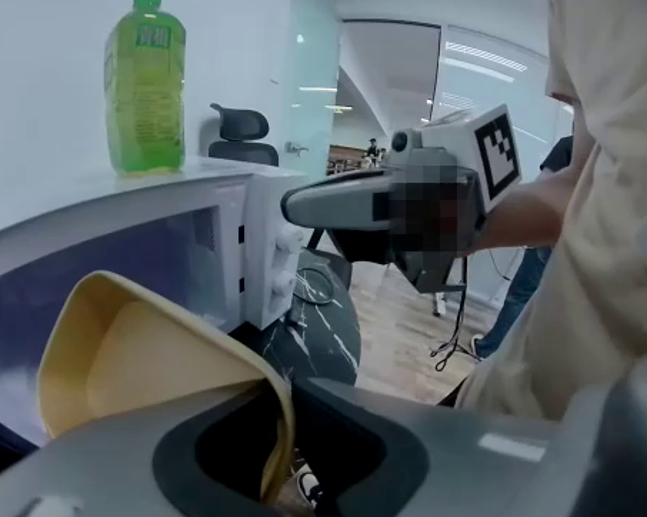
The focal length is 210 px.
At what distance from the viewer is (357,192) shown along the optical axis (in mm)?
135

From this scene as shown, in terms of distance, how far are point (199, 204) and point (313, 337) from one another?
0.28 meters

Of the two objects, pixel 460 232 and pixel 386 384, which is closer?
pixel 460 232

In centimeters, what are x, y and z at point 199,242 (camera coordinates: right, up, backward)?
(-16.3, 2.4, -25.5)

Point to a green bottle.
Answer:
[144, 84]

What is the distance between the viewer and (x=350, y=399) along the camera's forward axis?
0.07 meters

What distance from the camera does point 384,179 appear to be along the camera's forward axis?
137mm

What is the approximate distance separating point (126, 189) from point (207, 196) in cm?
7.9

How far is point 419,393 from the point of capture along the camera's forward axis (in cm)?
104.5

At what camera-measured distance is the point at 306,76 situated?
52.97 inches

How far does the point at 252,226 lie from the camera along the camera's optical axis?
250 mm

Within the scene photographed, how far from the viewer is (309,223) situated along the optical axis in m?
0.15

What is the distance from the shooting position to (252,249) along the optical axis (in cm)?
26.4

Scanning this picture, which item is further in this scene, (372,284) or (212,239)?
(372,284)

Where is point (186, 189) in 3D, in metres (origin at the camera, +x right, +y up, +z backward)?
(-0.123, 0.066, -0.170)

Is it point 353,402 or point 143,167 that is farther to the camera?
point 143,167

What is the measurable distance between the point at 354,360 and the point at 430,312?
1.69m

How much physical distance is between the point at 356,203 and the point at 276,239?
0.15 metres
